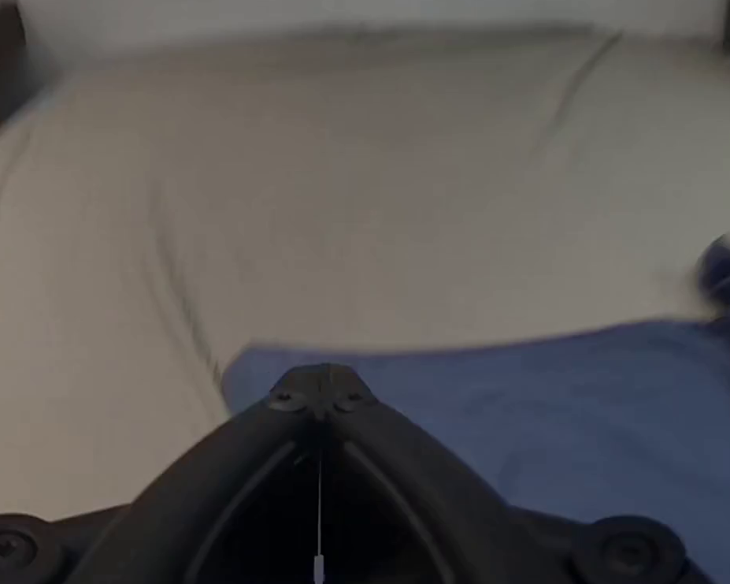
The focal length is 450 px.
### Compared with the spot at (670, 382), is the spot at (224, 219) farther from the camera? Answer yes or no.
Yes.

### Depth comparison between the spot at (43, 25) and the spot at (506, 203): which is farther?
spot at (43, 25)

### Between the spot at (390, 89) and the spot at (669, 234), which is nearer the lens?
spot at (669, 234)

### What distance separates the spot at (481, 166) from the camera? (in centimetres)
52.2

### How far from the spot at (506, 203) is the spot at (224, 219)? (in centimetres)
30.9

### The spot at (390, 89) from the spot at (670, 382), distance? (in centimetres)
60.4

